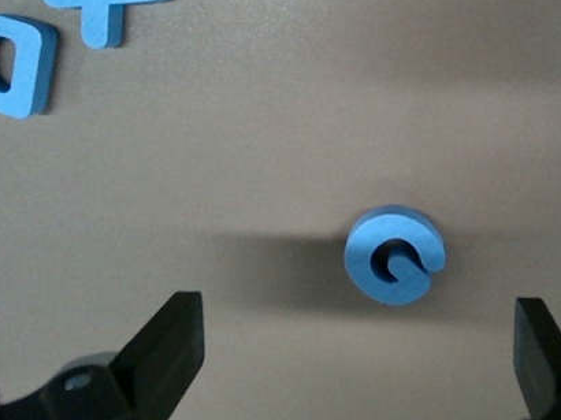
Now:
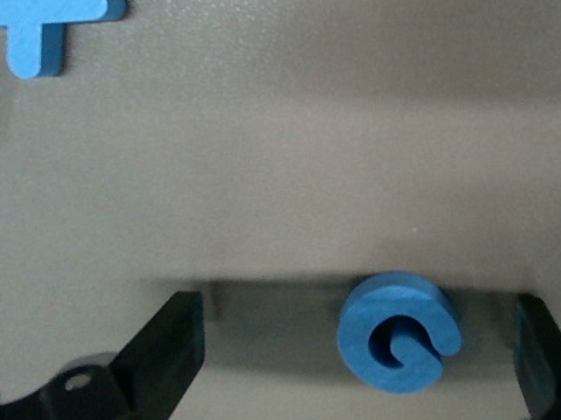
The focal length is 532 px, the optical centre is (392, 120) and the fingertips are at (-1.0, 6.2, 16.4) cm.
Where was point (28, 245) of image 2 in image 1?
[93, 187]
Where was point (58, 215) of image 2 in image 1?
[117, 162]
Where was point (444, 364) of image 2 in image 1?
[431, 279]
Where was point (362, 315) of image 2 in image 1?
[364, 239]
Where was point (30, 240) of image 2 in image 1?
[95, 182]
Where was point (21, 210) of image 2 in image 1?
[88, 158]
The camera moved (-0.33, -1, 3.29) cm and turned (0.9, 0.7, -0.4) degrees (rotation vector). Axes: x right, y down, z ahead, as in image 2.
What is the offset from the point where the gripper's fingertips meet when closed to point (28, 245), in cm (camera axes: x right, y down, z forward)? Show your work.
Match in image 1: (93, 187)
Lens distortion: small
Without the rotation = (93, 187) rotated by (-0.9, -0.7, 0.4) degrees = (83, 194)
Parallax in x = 83 - 28 = 55 px
Pixels from centre = 83 - 392 = -309 px
Depth = (focal length * move right - pixels from centre * move ahead) / parallax = (532 * (-0.33) - (-309) * 3.29) / 55 = (-175.56 - (-1016.61)) / 55 = 841.05 / 55 = 15.3 cm
Right of the camera = (x - centre x) * depth / focal length = (28 - 392) * 15.3 / 532 = -10.5 cm
Down from the camera = (y - centre y) * depth / focal length = (245 - 120) * 15.3 / 532 = 3.6 cm
Offset = (right, down, depth) - fingertips = (-10.5, 3.6, 15.3) - (-1.0, 6.2, 16.4) = (-9.5, -2.6, -1.1) cm
Between the fingers? no
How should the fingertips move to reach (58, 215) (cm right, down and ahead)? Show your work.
Match in image 1: (117, 162)
Lens distortion: small
Without the rotation = (117, 162) rotated by (-0.9, -0.7, 0.4) degrees = (108, 169)
Parallax in x = 108 - 58 = 50 px
Pixels from centre = 108 - 392 = -284 px
Depth = (focal length * move right - pixels from centre * move ahead) / parallax = (532 * (-0.33) - (-284) * 3.29) / 50 = (-175.56 - (-934.36)) / 50 = 758.8 / 50 = 15.2 cm
Right of the camera: about -9.7 cm
Down from the camera: about 2.7 cm
Offset = (right, down, depth) - fingertips = (-9.7, 2.7, 15.2) - (-1.0, 6.2, 16.4) = (-8.7, -3.5, -1.2) cm
Between the fingers? no
